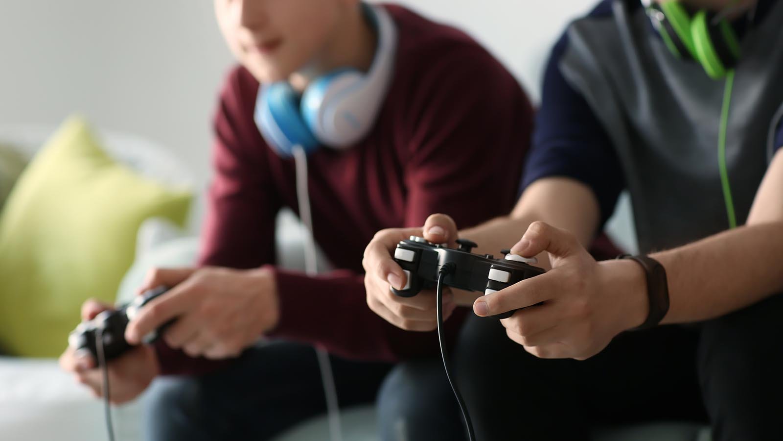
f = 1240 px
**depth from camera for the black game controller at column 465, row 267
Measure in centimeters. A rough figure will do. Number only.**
114

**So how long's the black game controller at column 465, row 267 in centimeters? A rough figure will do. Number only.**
14

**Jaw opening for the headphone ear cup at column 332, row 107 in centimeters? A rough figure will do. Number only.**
8

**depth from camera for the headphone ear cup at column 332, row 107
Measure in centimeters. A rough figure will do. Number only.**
166

